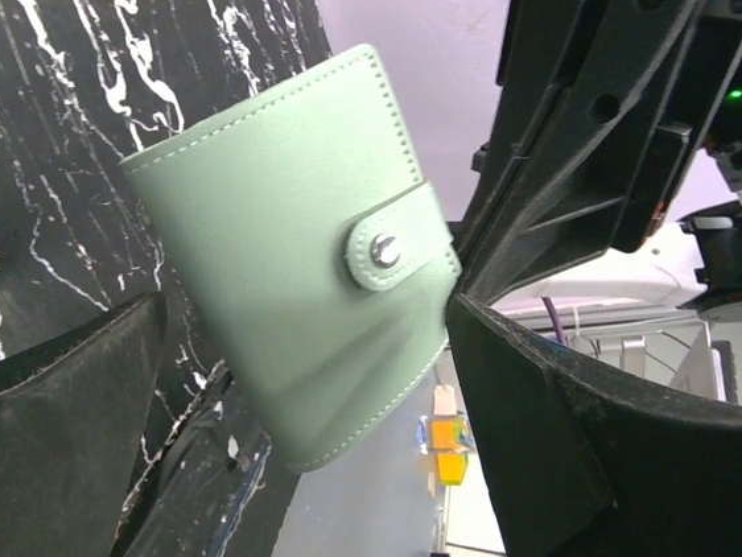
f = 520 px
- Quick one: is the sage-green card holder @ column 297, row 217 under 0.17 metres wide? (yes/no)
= yes
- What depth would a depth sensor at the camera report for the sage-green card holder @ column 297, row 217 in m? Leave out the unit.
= 0.133
